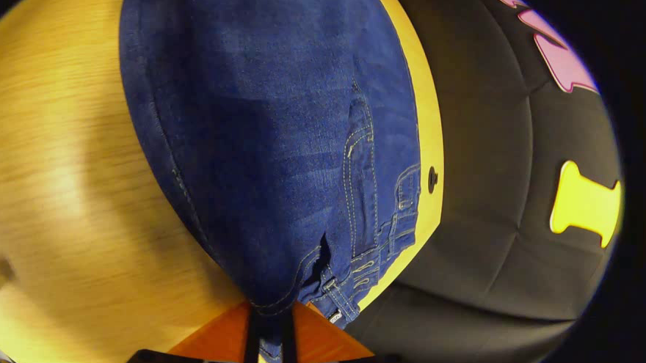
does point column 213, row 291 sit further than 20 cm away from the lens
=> No.
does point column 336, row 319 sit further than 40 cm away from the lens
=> No.
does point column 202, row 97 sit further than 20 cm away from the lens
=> No.
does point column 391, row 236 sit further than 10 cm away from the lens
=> Yes.
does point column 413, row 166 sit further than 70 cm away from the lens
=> No.
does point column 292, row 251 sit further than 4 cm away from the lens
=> Yes.
